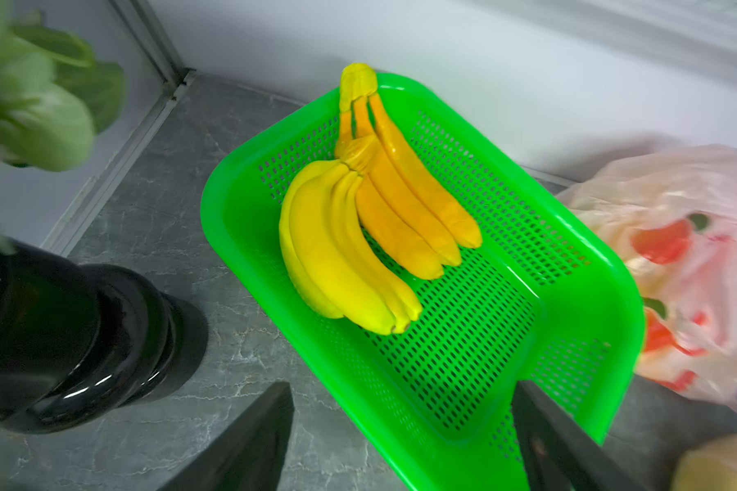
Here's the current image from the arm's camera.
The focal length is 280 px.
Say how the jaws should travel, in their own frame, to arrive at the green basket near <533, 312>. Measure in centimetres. 16.8 centimetres to the right, 13.5 centimetres down, 20.1 centimetres forward
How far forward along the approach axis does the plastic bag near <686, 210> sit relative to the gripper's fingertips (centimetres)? 17.9 centimetres
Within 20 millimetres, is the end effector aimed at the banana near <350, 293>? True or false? False
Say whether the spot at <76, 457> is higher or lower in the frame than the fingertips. Lower
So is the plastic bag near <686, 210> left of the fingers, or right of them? Right
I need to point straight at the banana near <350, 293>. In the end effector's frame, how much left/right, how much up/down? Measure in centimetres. 3.6 centimetres to the left, 4.5 centimetres down
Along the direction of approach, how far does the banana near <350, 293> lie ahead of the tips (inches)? 4.5 inches
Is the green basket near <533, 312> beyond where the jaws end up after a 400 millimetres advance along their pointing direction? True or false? False
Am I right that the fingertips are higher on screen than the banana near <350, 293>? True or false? False
